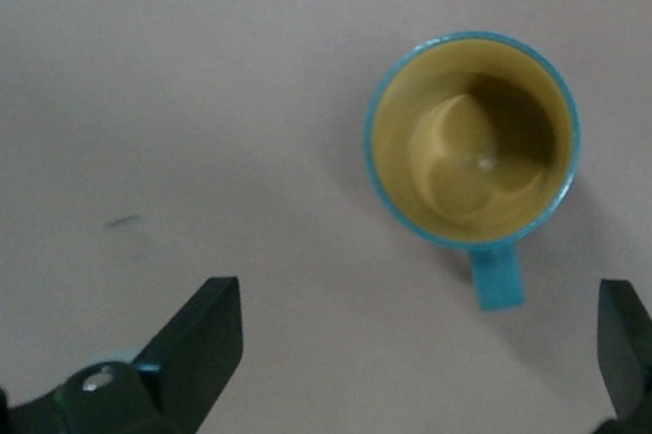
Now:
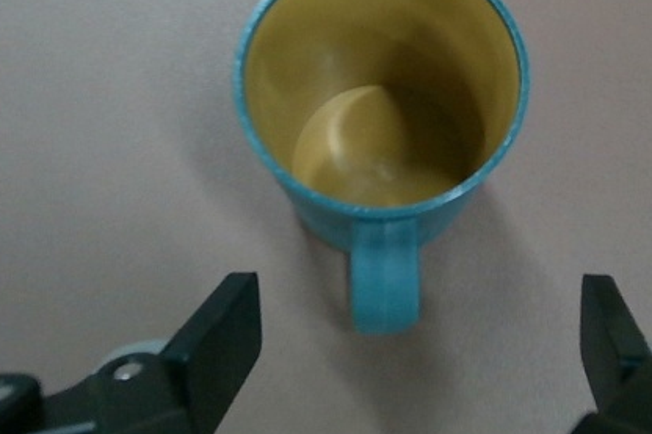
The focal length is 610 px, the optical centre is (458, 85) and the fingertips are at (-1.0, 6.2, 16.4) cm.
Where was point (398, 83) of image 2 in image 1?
[480, 90]
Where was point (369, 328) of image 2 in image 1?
[489, 309]
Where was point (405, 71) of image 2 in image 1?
[483, 82]
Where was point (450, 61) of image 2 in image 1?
[516, 81]
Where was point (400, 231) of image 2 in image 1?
[503, 249]
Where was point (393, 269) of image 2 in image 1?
[502, 274]
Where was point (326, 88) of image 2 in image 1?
[424, 109]
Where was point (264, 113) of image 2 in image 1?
[384, 158]
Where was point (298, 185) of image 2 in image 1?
[418, 223]
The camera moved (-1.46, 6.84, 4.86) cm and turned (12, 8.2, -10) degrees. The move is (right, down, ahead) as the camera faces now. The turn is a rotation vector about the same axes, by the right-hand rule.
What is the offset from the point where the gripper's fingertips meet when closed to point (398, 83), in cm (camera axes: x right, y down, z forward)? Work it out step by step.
Same point in image 1: (480, 90)
Lens distortion: small
Without the rotation = (480, 90) rotated by (-12, -8.2, 10) degrees = (379, 216)
Disparity in y = 216 - 83 = 133 px
Pixels from centre = 216 - 85 = 131 px
Depth = (focal length * move down - pixels from centre * move ahead) / disparity = (610 * 6.84 - 131 * 4.86) / 133 = (4172.4 - 636.66) / 133 = 3535.74 / 133 = 26.6 cm
Right of the camera = (x - centre x) * depth / focal length = (398 - 458) * 26.6 / 610 = -2.6 cm
Down from the camera = (y - centre y) * depth / focal length = (83 - 85) * 26.6 / 610 = -0.1 cm
Offset = (right, down, depth) - fingertips = (-2.6, -0.1, 26.6) - (-1.0, 6.2, 16.4) = (-1.6, -6.3, 10.2) cm
Is that point where the fingertips would close? no
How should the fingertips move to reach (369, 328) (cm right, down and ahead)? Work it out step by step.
Same point in image 1: (489, 309)
Lens distortion: small
Without the rotation = (489, 309) rotated by (-12, -8.2, 10) degrees = (344, 465)
Disparity in y = 465 - 328 = 137 px
Pixels from centre = 465 - 85 = 380 px
Depth = (focal length * move down - pixels from centre * move ahead) / disparity = (610 * 6.84 - 380 * 4.86) / 137 = (4172.4 - 1846.8) / 137 = 2325.6 / 137 = 17.0 cm
Right of the camera = (x - centre x) * depth / focal length = (369 - 458) * 17.0 / 610 = -2.5 cm
Down from the camera = (y - centre y) * depth / focal length = (328 - 85) * 17.0 / 610 = 6.8 cm
Offset = (right, down, depth) - fingertips = (-2.5, 6.8, 17.0) - (-1.0, 6.2, 16.4) = (-1.5, 0.6, 0.6) cm
Is that point where the fingertips would close? yes
